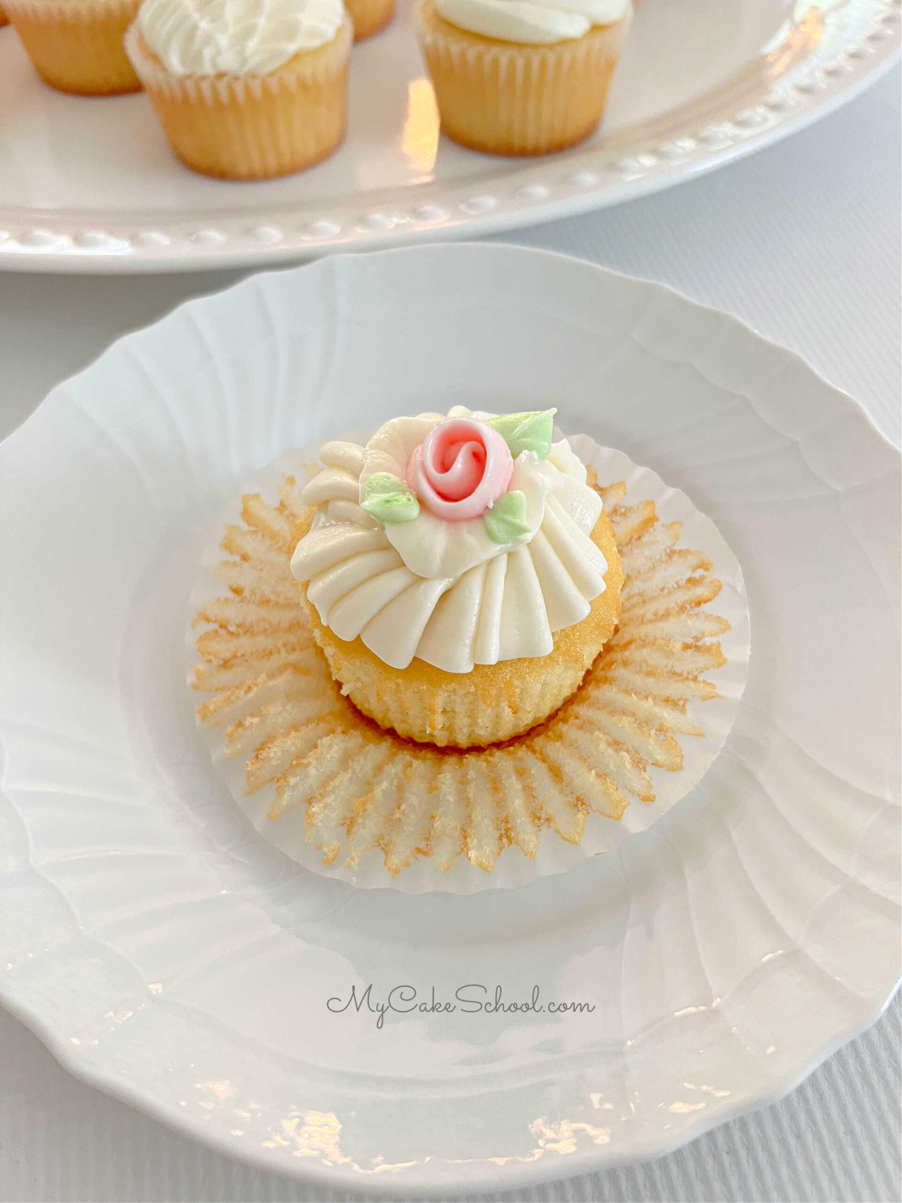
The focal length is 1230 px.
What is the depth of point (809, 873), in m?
0.230
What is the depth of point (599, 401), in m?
0.310
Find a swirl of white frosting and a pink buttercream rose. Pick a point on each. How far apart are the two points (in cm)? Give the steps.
Swirl of white frosting: at (447, 559), depth ≈ 23.6 cm
Pink buttercream rose: at (460, 469), depth ≈ 23.4 cm
Gap in the image plane ≈ 1.7 cm
Depth gap = 23.6 - 23.4 = 0.2 cm
Straight-line distance = sqrt(gap in the image plane^2 + depth gap^2) = sqrt(1.7^2 + 0.2^2) = 1.7 cm
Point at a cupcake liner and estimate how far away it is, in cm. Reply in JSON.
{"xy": [464, 793], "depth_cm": 25.1}
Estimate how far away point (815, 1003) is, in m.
0.212
